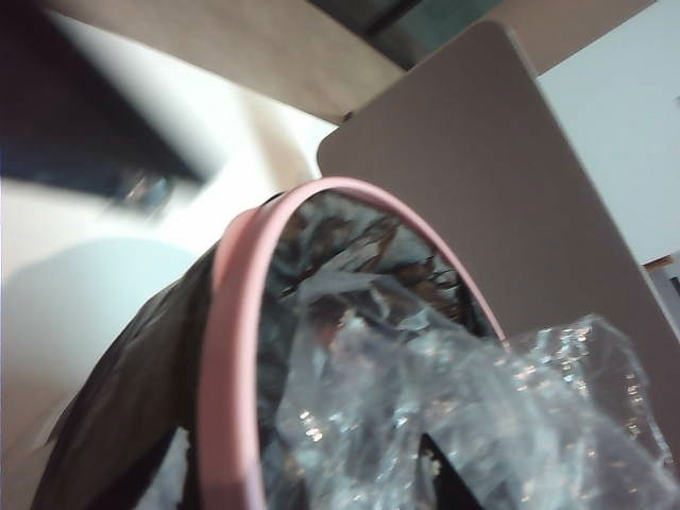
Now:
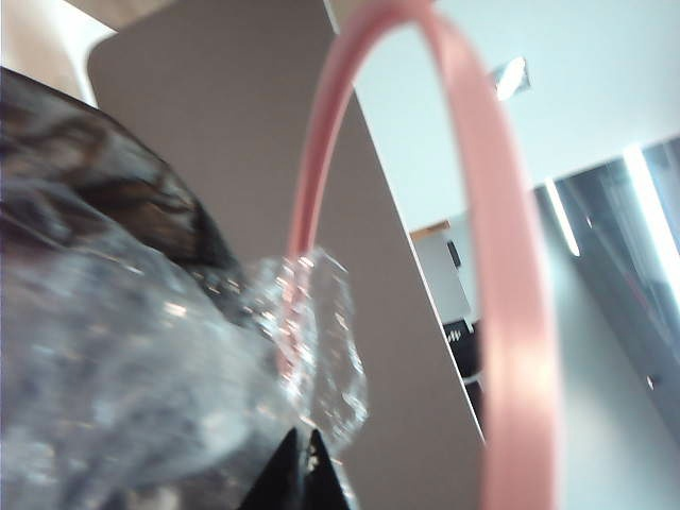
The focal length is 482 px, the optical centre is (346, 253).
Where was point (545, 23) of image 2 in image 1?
out of view
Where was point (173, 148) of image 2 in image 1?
hidden
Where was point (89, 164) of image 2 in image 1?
[382, 253]
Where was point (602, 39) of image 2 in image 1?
out of view
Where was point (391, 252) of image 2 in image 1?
[632, 303]
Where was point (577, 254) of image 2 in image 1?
out of view
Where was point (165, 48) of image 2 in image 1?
[380, 133]
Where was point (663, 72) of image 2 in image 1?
out of view
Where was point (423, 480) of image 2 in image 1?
out of view
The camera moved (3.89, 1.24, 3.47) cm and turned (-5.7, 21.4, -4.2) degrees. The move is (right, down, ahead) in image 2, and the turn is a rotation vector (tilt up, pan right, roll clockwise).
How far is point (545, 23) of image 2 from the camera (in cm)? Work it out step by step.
Match in image 1: out of view, so can't triangulate
Estimated depth ≈ 178.5 cm
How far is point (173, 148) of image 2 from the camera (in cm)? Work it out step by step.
Match in image 1: hidden, so can't triangulate
Estimated depth ≈ 61.0 cm
